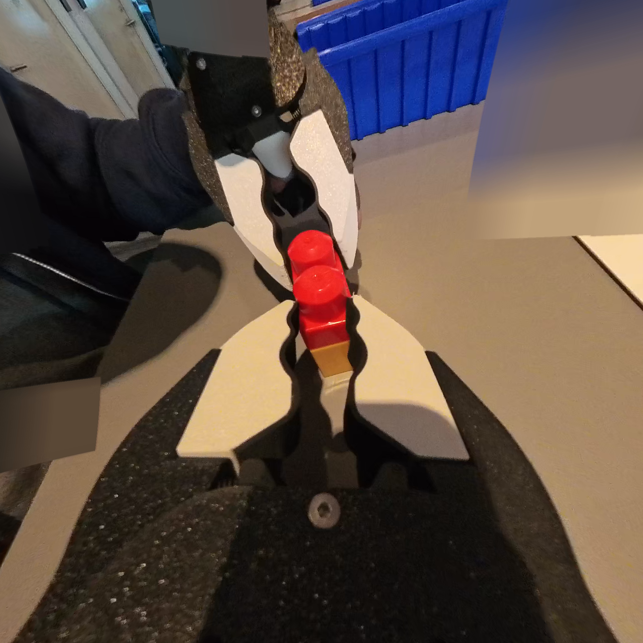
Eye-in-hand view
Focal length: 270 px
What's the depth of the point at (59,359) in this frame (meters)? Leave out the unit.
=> 0.228
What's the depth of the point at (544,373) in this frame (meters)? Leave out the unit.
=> 0.158
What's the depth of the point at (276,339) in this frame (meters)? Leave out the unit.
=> 0.100
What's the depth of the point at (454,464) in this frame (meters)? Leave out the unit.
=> 0.063
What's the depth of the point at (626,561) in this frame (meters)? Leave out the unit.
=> 0.110
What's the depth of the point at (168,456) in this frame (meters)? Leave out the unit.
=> 0.062
